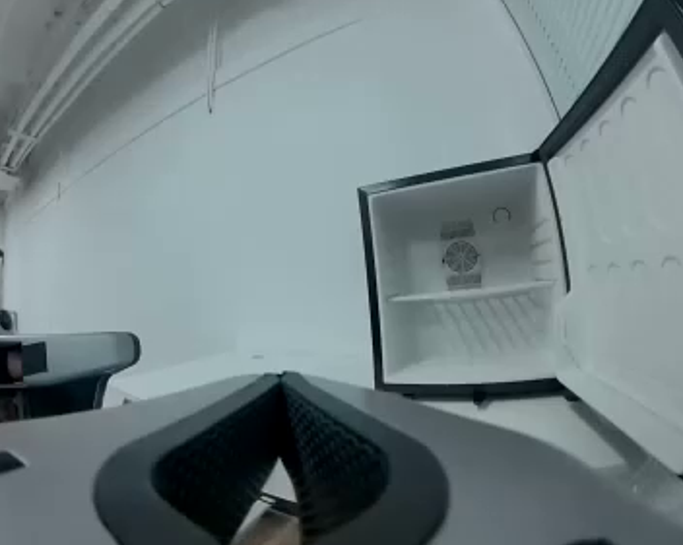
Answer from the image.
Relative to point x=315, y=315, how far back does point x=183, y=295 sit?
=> 28.6 centimetres
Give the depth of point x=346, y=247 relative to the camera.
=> 107.7 centimetres
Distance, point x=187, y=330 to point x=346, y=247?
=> 95.7 centimetres
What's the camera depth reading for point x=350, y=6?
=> 107.2 centimetres
